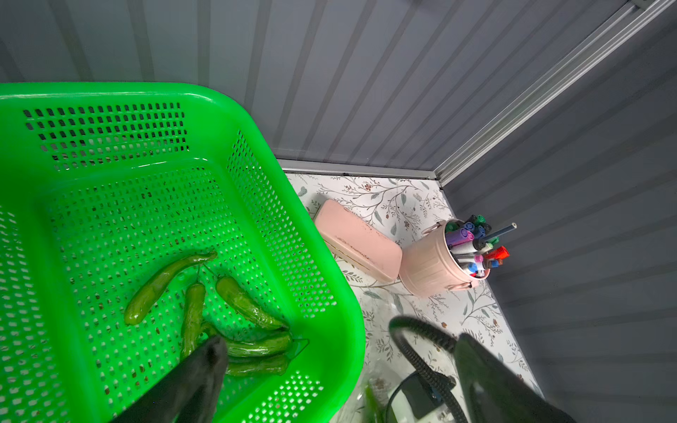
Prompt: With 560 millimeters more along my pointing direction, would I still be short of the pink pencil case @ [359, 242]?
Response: No

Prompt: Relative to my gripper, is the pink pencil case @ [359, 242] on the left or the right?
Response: Right

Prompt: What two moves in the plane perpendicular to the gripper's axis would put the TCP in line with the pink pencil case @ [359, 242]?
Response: Right by 35 millimeters, down by 127 millimeters

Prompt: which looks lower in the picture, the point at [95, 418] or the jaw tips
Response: The point at [95, 418]

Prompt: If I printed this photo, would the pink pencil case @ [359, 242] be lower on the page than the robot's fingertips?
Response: No

